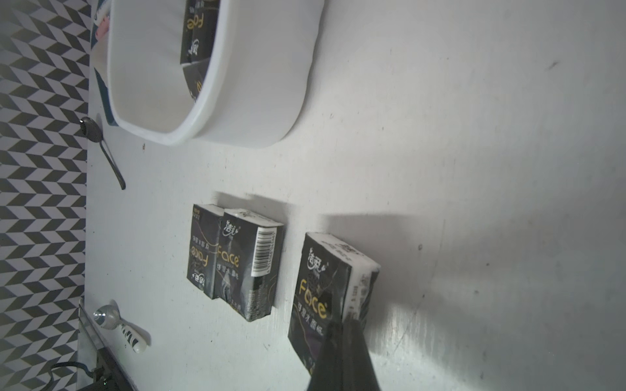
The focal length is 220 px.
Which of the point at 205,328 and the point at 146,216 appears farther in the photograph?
the point at 146,216

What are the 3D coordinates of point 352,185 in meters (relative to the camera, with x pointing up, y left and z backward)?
(0.009, -0.018, -0.124)

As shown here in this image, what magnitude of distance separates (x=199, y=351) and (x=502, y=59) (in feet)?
0.99

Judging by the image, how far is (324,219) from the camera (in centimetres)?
13.4

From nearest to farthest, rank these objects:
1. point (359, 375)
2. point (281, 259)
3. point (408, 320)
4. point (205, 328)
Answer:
point (359, 375), point (408, 320), point (281, 259), point (205, 328)

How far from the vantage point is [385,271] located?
0.12 metres

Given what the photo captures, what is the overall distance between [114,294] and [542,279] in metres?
0.52

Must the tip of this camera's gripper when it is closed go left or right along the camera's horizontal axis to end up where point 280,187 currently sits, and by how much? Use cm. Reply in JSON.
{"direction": "left", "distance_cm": 3.4}

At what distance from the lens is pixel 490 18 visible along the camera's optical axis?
0.298 feet

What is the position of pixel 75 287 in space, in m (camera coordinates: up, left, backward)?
(-0.184, 0.568, -0.503)

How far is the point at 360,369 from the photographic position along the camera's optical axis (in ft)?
0.21

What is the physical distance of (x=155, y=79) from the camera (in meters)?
0.17

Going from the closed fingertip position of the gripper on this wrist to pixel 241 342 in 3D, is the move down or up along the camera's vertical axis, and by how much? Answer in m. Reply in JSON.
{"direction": "down", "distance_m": 0.057}

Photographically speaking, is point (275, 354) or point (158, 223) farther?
point (158, 223)

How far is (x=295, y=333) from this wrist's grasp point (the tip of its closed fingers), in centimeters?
3.4

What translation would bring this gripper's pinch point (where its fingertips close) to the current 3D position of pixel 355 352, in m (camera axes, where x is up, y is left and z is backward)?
(0.006, -0.006, 0.025)

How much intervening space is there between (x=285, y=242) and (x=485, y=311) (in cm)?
11.2

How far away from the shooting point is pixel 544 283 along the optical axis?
3.25 inches

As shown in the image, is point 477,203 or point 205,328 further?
point 205,328

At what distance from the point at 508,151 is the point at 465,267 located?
0.158 feet

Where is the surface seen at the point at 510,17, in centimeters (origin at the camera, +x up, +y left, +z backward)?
(6.9, -7.5, -8.7)

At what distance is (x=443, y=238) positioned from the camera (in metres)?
0.10

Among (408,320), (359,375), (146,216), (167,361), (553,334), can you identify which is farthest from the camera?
(146,216)

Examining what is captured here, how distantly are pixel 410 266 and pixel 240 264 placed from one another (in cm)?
10.2

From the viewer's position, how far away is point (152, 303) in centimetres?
27.5

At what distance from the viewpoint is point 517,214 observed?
0.283ft

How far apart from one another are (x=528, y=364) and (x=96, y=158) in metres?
0.66
